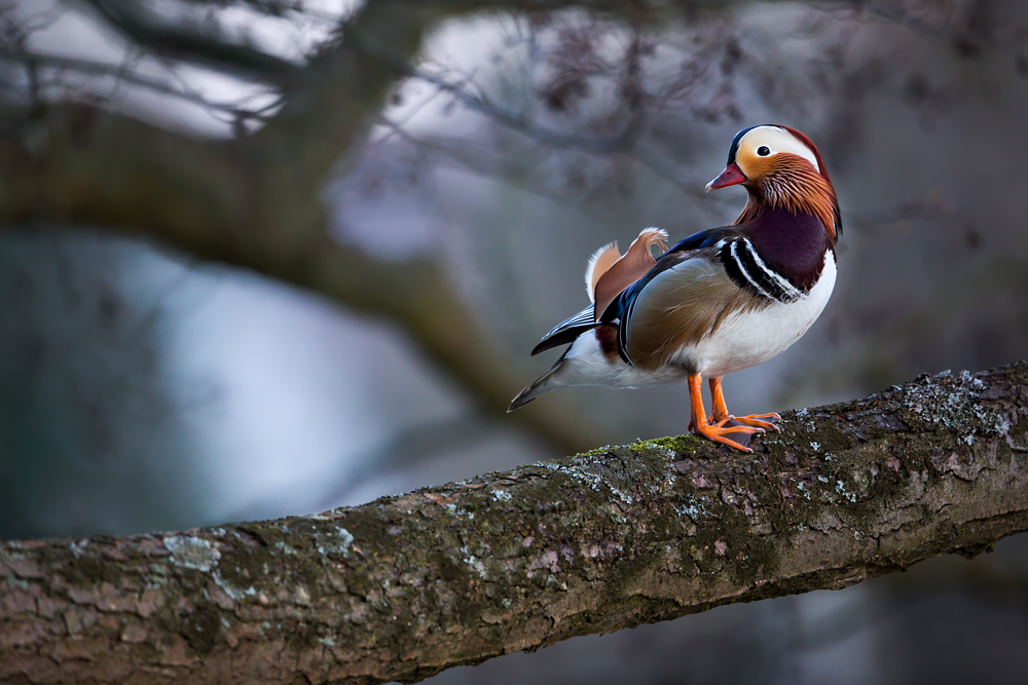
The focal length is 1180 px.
the mandarin duck at x=711, y=289/the surface at x=56, y=570 farther from lens:
the mandarin duck at x=711, y=289
the surface at x=697, y=478 camera range:
97.8 centimeters
the surface at x=937, y=521 range from camera:
102.1 centimeters
the surface at x=596, y=492 camera depth:
93.8 centimeters
real distance the surface at x=596, y=492 to the mandarin duck at x=711, y=289:
21.6 centimeters
